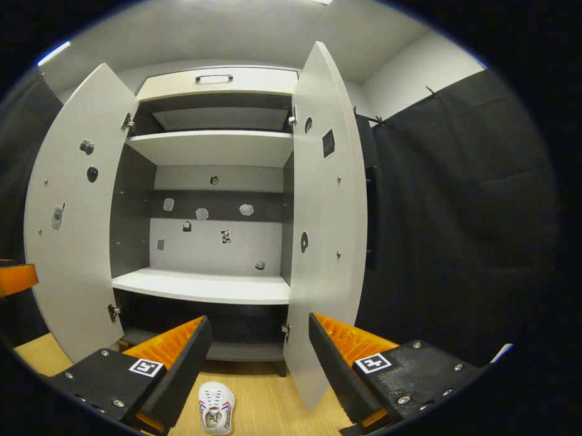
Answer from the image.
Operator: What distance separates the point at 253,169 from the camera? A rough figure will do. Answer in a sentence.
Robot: From the viewpoint of this photo, the point at 253,169 is 0.72 m away.
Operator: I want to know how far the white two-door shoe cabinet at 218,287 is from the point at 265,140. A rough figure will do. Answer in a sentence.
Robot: In the real scene, the white two-door shoe cabinet at 218,287 and the point at 265,140 are separated by 0.47 m, point to point.
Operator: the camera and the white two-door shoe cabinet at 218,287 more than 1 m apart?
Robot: no
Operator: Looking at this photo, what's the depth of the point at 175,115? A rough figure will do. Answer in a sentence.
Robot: From the lens, the point at 175,115 is about 0.52 m away.
